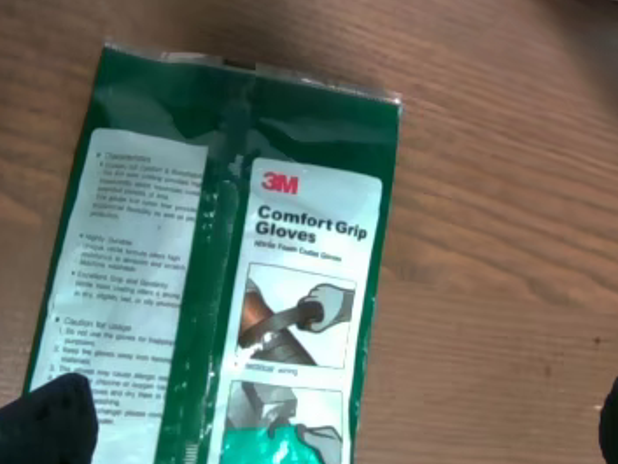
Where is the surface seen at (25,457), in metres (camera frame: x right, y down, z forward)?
(-0.039, 0.031, 0.083)

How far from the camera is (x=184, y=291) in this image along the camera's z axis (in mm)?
237

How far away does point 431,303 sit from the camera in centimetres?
28.7

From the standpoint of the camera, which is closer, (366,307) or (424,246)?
(366,307)

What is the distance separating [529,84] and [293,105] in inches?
6.32

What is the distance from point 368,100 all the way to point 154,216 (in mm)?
109

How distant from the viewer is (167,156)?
0.793 ft

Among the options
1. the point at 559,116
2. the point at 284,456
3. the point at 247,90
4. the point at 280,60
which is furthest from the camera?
the point at 559,116

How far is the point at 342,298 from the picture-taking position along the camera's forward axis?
25.2 centimetres

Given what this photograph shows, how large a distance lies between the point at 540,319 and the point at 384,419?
10.5 centimetres

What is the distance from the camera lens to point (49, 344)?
22.5cm

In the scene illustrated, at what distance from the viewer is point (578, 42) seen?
13.65 inches

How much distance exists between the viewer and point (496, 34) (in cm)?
32.8

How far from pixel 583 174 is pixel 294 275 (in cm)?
19.9

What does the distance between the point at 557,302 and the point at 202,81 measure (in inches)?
8.73

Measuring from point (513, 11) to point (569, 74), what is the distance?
53 millimetres

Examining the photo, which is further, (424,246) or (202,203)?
(424,246)

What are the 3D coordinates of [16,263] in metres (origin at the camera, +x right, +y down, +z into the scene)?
(-0.117, 0.012, 0.235)

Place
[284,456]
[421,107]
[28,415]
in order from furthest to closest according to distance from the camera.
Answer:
[421,107] → [284,456] → [28,415]

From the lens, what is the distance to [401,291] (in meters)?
0.28

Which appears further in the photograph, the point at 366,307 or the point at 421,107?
the point at 421,107

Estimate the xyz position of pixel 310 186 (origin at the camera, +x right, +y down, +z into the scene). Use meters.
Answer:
(0.001, -0.020, 0.250)

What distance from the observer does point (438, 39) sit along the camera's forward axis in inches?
12.39
